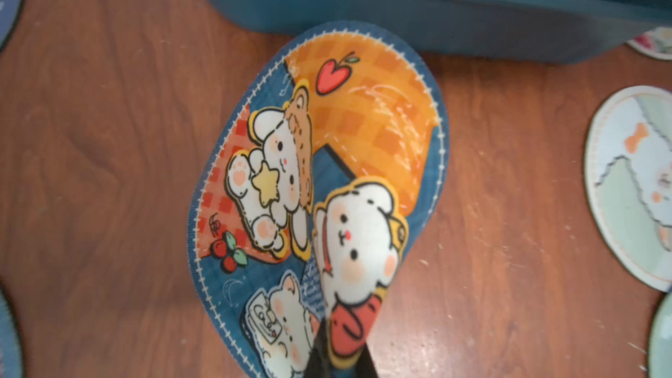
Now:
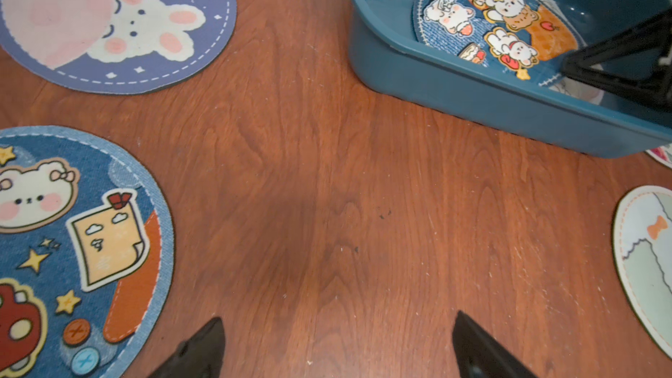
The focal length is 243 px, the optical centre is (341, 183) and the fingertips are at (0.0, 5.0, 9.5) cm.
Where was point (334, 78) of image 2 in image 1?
[201, 31]
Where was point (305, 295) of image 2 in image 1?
[209, 334]
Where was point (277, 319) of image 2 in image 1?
[180, 371]
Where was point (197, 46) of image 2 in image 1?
out of view
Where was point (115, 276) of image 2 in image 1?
out of view
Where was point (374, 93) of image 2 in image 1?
[263, 39]
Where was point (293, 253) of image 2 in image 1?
[184, 288]
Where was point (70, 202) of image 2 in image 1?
out of view
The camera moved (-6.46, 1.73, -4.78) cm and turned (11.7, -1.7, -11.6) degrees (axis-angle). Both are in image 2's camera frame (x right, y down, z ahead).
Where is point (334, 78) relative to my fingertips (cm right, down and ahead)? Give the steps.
Match in image 1: (201, 31)
Lens distortion: small
With the camera's turn undone = (201, 31) rotated by (-11.7, 1.7, 11.6) degrees = (249, 74)
Parallax in x = 249 − 334 = -85 px
Pixels from centre = 249 − 341 = -92 px
Depth = (focal length × move right − pixels from centre × move ahead) / parallax = (243 × (-6.46) − (-92) × (-4.78)) / (-85) = (-1569.78 − 439.76) / (-85) = -2009.54 / (-85) = 23.6 cm
Right of the camera ≈ -0.6 cm
Down from the camera ≈ -9.6 cm
From the fingertips = (right, down, depth) − fingertips = (-0.6, -9.6, 23.6) − (0.0, 5.0, 9.5) = (-0.6, -14.6, 14.1) cm
Would the fingertips close on that exact spot? no
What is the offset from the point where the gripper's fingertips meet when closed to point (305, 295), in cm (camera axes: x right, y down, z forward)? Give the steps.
Match in image 1: (209, 334)
Lens distortion: small
With the camera's turn undone = (209, 334) rotated by (-11.7, 1.7, 11.6) degrees = (162, 374)
Parallax in x = 162 − 305 = -143 px
Pixels from centre = 162 − 341 = -179 px
Depth = (focal length × move right − pixels from centre × move ahead) / parallax = (243 × (-6.46) − (-179) × (-4.78)) / (-143) = (-1569.78 − 855.62) / (-143) = -2425.4 / (-143) = 17.0 cm
Right of the camera ≈ -2.5 cm
Down from the camera ≈ 7.3 cm
From the fingertips = (right, down, depth) − fingertips = (-2.5, 7.3, 17.0) − (0.0, 5.0, 9.5) = (-2.5, 2.3, 7.5) cm
Would the fingertips close on that exact spot? no
